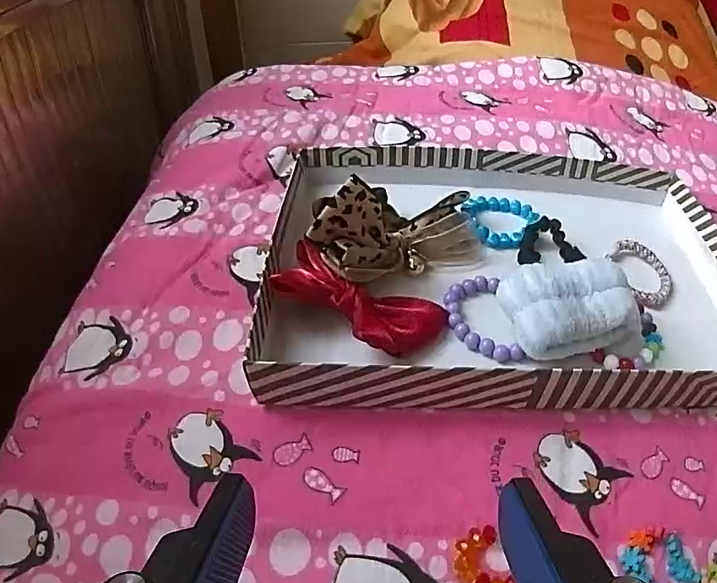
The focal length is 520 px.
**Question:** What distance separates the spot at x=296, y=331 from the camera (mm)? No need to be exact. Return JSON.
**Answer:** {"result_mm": 308}

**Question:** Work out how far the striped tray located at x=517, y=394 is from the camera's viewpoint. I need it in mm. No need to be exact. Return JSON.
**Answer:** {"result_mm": 254}

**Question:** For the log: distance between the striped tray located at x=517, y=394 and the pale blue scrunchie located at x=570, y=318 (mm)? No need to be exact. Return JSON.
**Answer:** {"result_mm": 50}

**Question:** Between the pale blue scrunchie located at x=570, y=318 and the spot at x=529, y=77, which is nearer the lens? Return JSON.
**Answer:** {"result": "pale blue scrunchie located at x=570, y=318"}

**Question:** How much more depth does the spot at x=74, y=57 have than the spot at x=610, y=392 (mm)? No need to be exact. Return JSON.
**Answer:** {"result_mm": 228}

